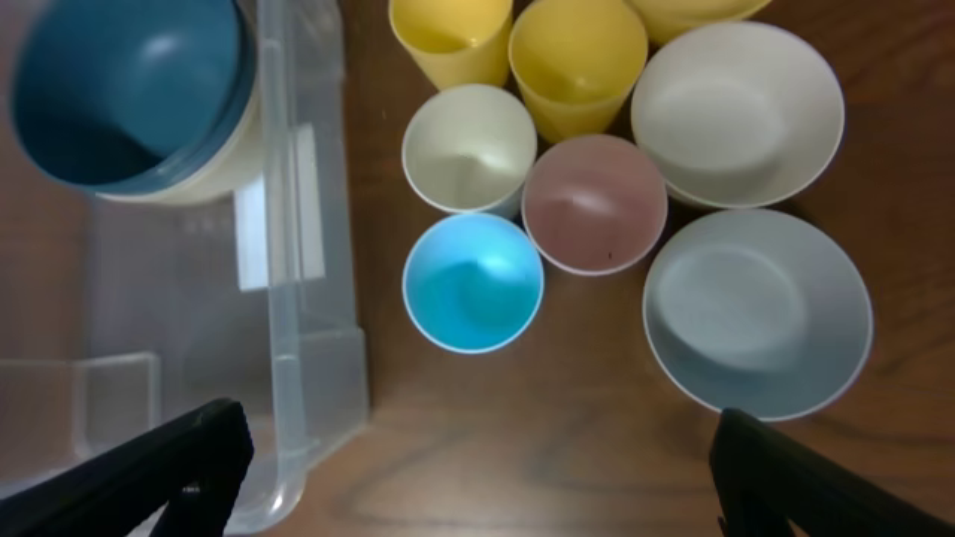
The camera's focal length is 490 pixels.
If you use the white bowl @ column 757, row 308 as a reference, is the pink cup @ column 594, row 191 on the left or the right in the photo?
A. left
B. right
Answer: A
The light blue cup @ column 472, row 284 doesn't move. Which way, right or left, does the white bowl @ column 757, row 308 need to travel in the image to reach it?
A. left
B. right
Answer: A
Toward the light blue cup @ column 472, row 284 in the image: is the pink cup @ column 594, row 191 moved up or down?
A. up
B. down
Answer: B
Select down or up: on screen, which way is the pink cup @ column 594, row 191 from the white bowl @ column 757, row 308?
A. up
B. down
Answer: A
